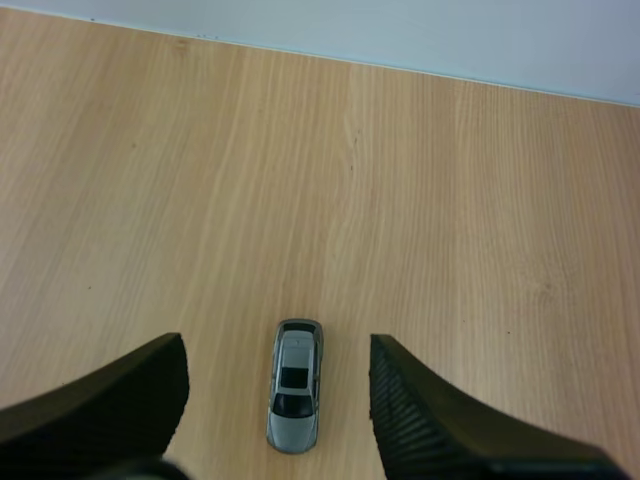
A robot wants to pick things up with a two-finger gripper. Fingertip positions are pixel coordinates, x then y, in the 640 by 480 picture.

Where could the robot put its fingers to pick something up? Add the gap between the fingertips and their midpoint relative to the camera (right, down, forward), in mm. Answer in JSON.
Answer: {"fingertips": [[252, 380], [339, 386]], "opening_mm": 47, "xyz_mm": [-14, 76, 211]}

